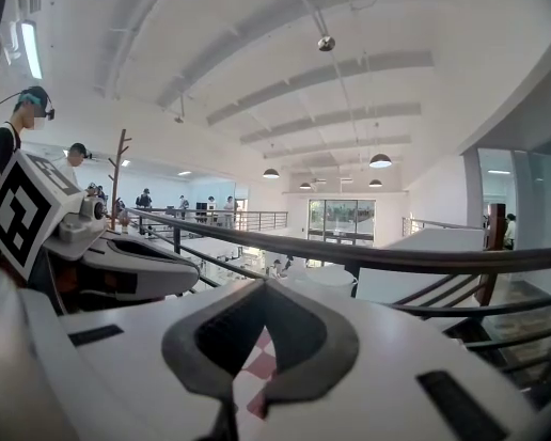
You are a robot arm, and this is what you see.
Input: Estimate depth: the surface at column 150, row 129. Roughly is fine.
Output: 311 centimetres.
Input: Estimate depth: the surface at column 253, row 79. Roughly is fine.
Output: 253 centimetres.
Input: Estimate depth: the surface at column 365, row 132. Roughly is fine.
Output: 396 centimetres.
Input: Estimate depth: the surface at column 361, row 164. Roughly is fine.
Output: 547 centimetres.
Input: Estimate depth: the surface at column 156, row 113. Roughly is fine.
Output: 307 centimetres.
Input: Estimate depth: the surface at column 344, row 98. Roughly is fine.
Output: 291 centimetres.
